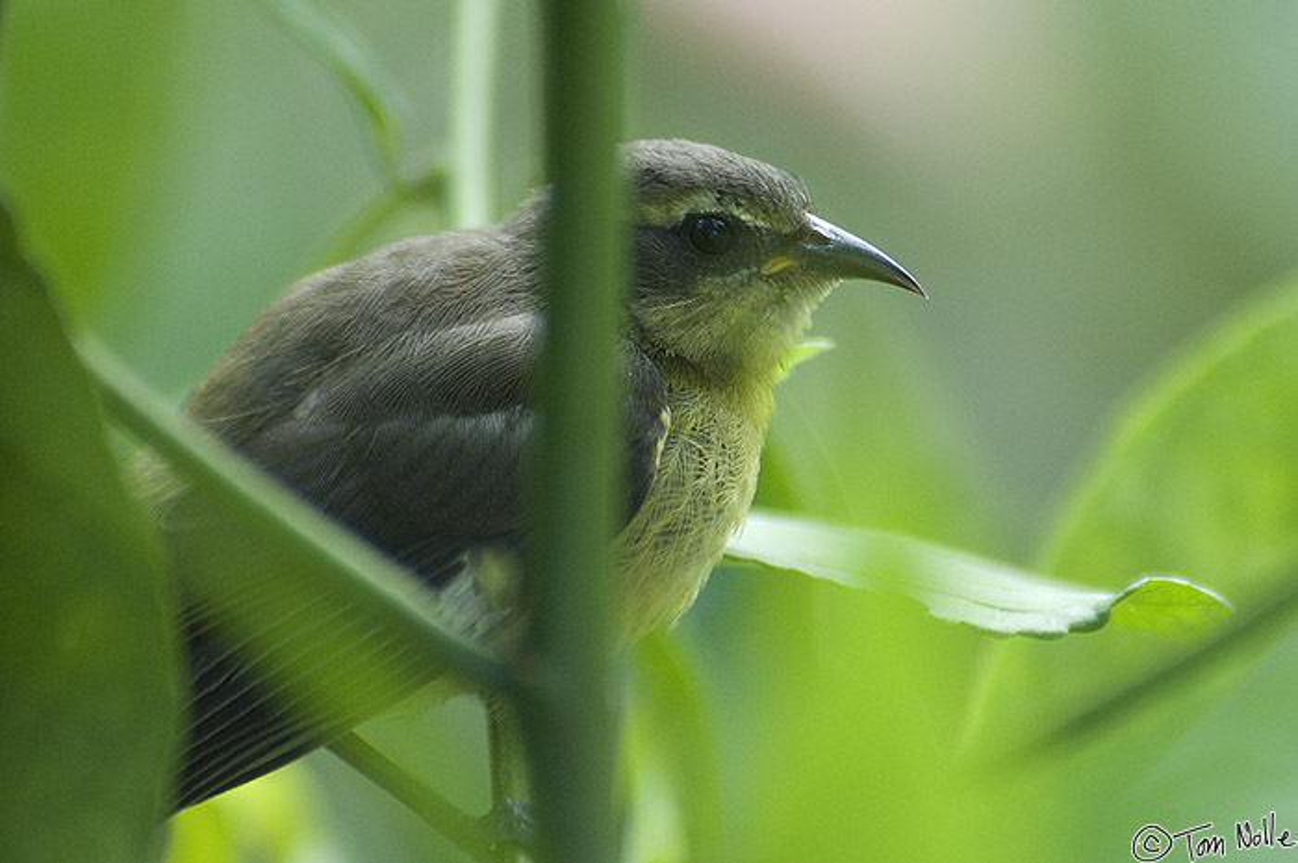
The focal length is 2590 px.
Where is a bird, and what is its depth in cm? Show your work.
Position in the image: (460, 412)
Edge pixels: (182, 618), (827, 223)
Size in pixels = √((827 - 182)² + (618 - 223)²) = 756 px
Real size ≈ 8.2 cm
Distance from the camera = focal length · real size / size in pixels = 2590 · 8.2 / 756 = 28.1 cm
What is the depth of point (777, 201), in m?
0.298
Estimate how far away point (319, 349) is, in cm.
28.1
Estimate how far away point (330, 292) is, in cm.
28.4
